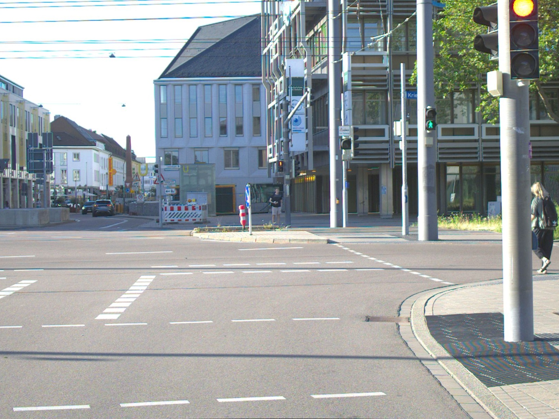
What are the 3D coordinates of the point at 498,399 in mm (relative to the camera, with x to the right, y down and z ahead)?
(1578, 1358, 8622)

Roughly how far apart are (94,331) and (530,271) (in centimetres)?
1055

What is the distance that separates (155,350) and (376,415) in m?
3.52

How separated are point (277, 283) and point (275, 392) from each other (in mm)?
9941

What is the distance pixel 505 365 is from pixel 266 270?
1140 cm

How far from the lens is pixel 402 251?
25.9m

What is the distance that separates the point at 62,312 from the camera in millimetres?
14493

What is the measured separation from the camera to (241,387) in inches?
357

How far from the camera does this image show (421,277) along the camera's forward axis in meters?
19.6

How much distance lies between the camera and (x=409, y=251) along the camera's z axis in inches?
1016

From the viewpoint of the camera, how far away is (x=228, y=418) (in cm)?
788

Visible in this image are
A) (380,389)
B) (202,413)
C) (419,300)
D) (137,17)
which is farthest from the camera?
(137,17)

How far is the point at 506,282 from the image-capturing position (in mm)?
18761

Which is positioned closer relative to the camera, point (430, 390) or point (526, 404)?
point (526, 404)

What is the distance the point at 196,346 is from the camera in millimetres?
11376

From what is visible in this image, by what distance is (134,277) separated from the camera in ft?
64.8

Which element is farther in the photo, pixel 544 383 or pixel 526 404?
pixel 544 383

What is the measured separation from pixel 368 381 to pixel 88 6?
1037 inches

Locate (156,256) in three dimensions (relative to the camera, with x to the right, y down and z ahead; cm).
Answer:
(-258, 97, 2509)

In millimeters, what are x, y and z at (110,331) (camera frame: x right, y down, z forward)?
(-1783, 1278, 12660)

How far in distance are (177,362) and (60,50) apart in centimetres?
2775

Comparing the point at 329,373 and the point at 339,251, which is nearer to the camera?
the point at 329,373

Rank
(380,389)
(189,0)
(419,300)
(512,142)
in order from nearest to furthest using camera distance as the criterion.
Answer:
(380,389) < (419,300) < (189,0) < (512,142)
